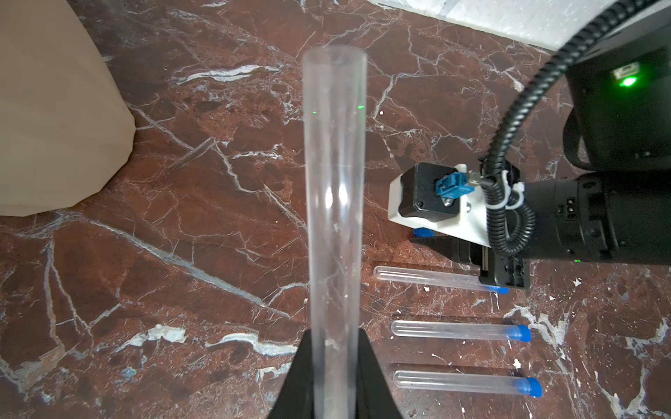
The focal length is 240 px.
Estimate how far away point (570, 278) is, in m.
0.310
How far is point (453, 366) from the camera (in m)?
0.252
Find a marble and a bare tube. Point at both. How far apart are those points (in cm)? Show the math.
Marble: at (154, 299), depth ≈ 21.8 cm
Bare tube: at (446, 381), depth ≈ 24.6 cm
Gap across the image ≈ 29.7 cm
Depth gap = 24.6 − 21.8 = 2.8 cm
Distance = √(gap across the image² + depth gap²) = √(29.7² + 2.8²) = 29.8 cm
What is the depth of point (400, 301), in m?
0.260
